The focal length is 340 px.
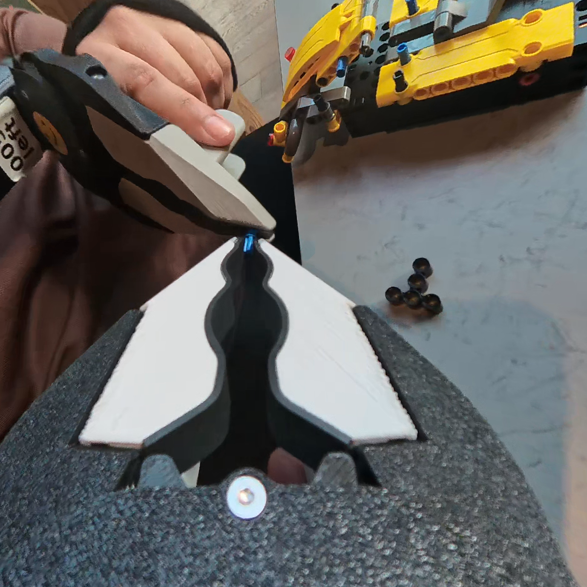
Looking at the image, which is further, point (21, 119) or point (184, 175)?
point (21, 119)

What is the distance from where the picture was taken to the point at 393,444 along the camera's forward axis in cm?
6.8

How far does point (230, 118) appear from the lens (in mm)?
167

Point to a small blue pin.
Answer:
(248, 243)

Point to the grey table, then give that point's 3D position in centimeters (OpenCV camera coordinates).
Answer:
(504,223), at (9.0, -3.2, 16.3)

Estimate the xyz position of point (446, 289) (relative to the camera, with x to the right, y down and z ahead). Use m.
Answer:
(0.066, -0.002, 0.165)

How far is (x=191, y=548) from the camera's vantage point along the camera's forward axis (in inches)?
1.82

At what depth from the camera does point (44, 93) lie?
14.6 cm

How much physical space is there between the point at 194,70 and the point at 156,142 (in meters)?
0.078

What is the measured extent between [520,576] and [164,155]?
0.155m

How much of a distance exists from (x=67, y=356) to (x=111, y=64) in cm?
18.2

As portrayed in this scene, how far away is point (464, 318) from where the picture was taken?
0.519ft

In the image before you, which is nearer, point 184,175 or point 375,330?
point 375,330

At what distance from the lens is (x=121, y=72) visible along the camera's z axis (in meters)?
0.154

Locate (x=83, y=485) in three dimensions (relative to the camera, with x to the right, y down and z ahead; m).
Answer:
(-0.035, 0.032, 0.054)

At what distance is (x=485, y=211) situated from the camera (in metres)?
0.168

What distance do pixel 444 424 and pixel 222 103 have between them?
0.215 m

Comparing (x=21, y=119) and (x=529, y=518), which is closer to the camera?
(x=529, y=518)

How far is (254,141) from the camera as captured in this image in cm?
42.2
